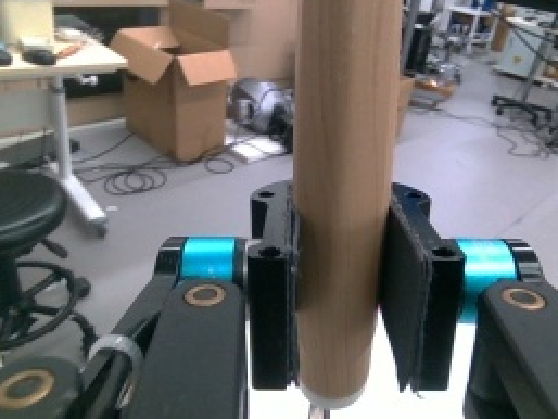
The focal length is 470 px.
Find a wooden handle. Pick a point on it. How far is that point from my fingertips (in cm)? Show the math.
Where the fingertips would meet: pixel (331, 230), depth ≈ 11.4 cm
Wooden handle: pixel (357, 157), depth ≈ 8.6 cm
Ahead = object depth − fingertip depth = 8.6 − 11.4 = -2.8 cm
Right of the fingertips ≈ 0.2 cm
Down from the fingertips ≈ -1.5 cm
Straight-line distance = √(ahead² + right² + down²) = √((-2.8)² + 0.2² + (-1.5)²) = 3.2 cm
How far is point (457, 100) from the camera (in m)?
3.786
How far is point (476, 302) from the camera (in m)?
0.076
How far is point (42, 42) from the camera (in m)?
1.401
